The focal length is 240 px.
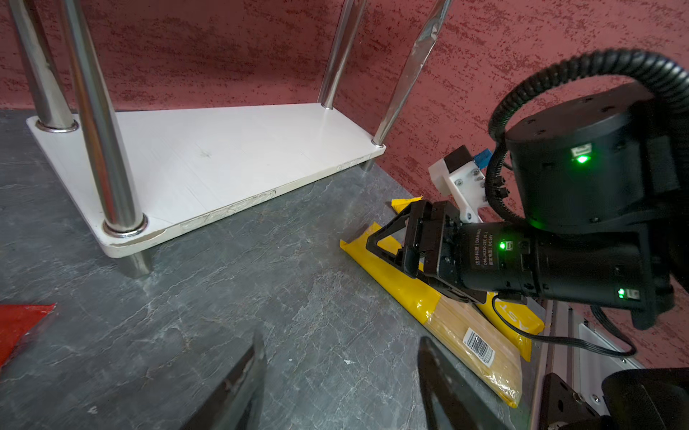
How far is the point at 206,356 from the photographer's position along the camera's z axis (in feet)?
0.728

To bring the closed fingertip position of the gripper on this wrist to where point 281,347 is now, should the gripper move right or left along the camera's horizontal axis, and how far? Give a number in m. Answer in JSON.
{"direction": "left", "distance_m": 0.061}

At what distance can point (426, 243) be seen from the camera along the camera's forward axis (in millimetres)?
208

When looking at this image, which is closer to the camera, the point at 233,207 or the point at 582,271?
the point at 582,271

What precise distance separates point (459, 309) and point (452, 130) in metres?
0.375

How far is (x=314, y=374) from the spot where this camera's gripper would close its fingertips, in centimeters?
18.2

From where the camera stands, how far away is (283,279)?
304mm

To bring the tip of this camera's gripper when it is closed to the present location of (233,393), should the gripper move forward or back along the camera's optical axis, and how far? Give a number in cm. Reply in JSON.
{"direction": "back", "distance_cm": 2.6}

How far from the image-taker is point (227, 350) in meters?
0.231

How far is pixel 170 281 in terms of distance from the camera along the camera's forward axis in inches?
10.03

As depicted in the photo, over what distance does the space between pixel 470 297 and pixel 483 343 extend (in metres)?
0.149

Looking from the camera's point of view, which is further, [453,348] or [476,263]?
[453,348]

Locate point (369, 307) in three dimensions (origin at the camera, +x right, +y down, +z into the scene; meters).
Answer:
(0.036, 0.116, 0.321)

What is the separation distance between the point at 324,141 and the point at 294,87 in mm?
300

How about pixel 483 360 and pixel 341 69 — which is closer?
pixel 483 360

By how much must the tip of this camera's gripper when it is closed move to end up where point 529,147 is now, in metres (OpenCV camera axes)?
(0.108, -0.087, 0.044)

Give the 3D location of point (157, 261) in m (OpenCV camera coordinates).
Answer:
(-0.201, 0.049, 0.264)

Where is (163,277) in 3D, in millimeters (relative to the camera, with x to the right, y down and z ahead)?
(-189, 63, 255)

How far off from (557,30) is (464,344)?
0.495 metres

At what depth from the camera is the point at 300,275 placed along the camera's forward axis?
318mm

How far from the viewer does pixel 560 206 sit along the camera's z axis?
5.52 inches

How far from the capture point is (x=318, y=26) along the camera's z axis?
23.74 inches

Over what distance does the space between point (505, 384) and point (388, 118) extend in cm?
45.2

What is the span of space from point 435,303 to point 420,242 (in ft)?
0.532

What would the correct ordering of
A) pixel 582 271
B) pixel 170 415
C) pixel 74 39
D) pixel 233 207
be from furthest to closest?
pixel 233 207 → pixel 170 415 → pixel 582 271 → pixel 74 39

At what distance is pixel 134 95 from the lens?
44.4cm

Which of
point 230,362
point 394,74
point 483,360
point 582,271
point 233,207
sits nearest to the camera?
point 582,271
